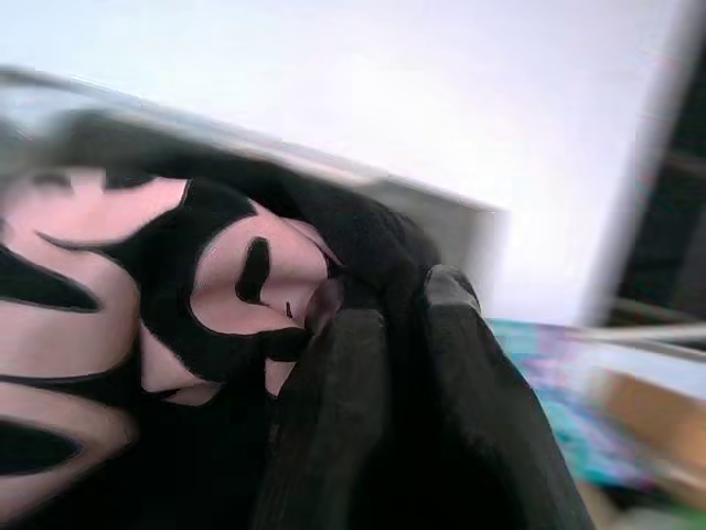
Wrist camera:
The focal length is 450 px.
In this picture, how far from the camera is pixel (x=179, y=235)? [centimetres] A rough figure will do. Maybe 8 cm.
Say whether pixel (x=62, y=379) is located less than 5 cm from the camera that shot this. no
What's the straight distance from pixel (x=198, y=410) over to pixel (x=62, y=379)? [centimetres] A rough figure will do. Around 3 cm.
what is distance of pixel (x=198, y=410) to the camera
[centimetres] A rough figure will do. 9 cm.
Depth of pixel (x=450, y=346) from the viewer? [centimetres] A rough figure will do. Roughly 6 cm from the viewpoint.
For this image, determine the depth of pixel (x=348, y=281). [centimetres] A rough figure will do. It's roughly 9 cm from the lens.
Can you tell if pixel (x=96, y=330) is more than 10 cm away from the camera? no
